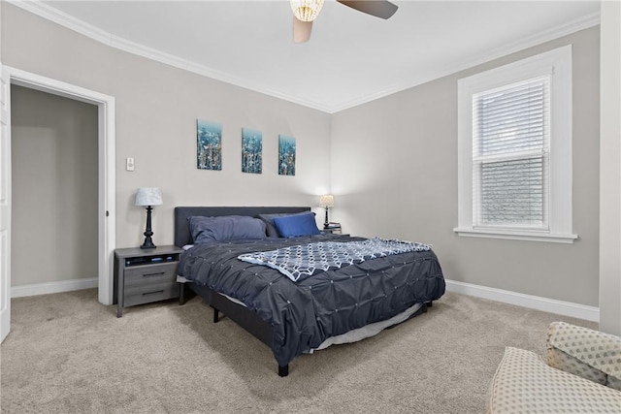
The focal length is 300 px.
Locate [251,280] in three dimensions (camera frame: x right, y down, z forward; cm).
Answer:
(-39, 50, 202)

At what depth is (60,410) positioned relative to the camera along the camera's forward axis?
1.55 metres

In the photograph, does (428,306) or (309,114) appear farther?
(309,114)

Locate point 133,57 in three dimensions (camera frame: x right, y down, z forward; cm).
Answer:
(-198, -167, 337)

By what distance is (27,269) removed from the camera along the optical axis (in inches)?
135

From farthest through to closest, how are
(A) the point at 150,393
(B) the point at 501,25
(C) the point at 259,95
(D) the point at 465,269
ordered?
1. (C) the point at 259,95
2. (D) the point at 465,269
3. (B) the point at 501,25
4. (A) the point at 150,393

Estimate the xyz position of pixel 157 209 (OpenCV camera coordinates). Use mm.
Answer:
(-1798, 34, 3541)

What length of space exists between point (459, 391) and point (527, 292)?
2.04 meters

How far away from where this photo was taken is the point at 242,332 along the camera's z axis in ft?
8.25

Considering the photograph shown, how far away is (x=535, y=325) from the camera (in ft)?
8.79

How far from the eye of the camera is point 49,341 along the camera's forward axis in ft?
7.55

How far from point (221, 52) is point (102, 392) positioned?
335 centimetres

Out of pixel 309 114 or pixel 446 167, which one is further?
pixel 309 114

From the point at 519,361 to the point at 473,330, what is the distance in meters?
1.69

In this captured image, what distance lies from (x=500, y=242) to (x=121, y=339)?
380 cm

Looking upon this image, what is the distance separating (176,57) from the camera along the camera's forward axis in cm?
361

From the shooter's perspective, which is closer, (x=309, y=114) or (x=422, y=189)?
(x=422, y=189)

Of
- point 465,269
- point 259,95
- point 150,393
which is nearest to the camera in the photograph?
point 150,393

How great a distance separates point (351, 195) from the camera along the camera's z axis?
16.5ft

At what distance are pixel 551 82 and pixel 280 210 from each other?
3.53m

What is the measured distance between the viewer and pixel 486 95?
11.5 ft

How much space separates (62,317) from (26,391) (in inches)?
50.8

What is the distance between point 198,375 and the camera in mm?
1887
